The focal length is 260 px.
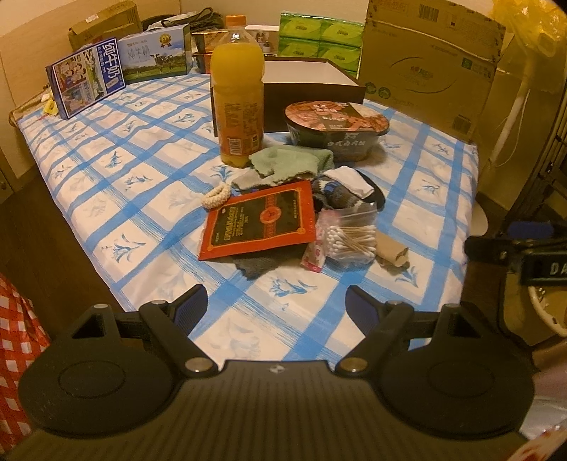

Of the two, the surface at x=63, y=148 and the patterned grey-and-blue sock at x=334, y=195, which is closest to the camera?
The patterned grey-and-blue sock at x=334, y=195.
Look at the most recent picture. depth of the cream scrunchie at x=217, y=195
40.0 cm.
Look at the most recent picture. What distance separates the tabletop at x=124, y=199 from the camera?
41.5 cm.
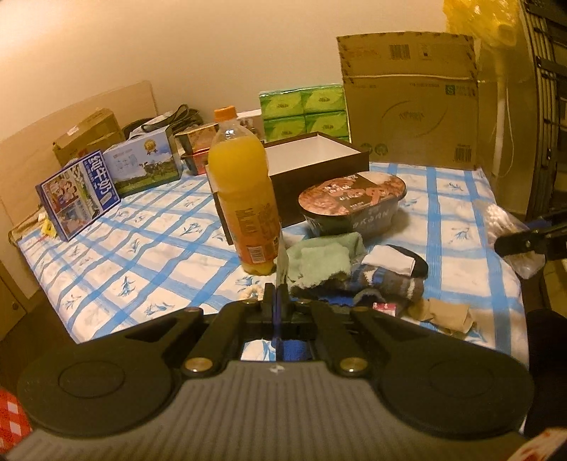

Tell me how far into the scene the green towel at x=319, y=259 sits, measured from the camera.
35.9 cm.
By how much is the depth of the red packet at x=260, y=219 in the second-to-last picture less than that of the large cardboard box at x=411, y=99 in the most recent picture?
25.1 cm.
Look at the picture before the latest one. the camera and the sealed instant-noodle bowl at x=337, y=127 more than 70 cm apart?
No.
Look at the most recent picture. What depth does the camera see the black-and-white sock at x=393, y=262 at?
35.3 cm.
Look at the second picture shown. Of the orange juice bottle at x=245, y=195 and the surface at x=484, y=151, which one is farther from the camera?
The surface at x=484, y=151.
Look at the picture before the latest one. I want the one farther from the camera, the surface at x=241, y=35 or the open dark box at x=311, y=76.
The open dark box at x=311, y=76.
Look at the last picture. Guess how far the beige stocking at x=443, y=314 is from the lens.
28.5 cm.
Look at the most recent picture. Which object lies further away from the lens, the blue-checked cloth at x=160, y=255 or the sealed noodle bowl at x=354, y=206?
The blue-checked cloth.
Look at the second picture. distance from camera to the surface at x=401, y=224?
49.6 cm.
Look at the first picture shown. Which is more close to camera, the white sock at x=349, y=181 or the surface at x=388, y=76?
The white sock at x=349, y=181.
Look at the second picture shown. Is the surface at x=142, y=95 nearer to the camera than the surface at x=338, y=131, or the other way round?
The surface at x=338, y=131.
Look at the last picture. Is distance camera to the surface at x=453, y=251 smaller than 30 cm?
No.
